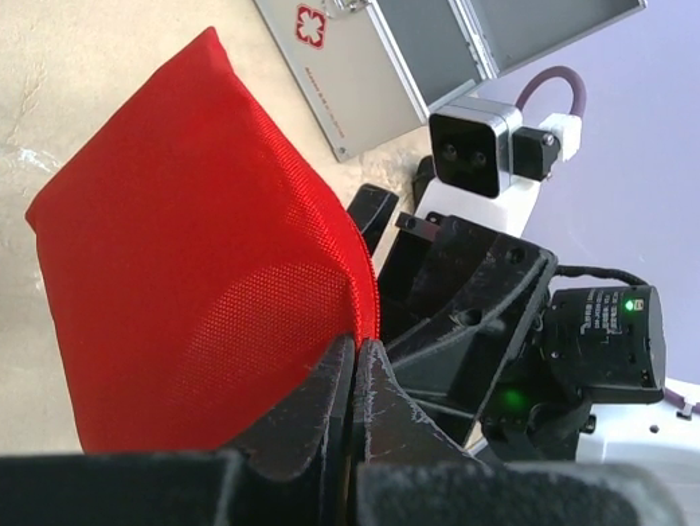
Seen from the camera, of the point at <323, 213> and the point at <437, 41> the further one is the point at <437, 41>.
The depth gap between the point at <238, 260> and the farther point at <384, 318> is 0.089 meters.
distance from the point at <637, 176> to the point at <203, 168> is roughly 0.655 meters
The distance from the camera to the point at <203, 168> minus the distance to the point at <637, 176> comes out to -0.480 meters.
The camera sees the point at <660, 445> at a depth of 0.304 meters.
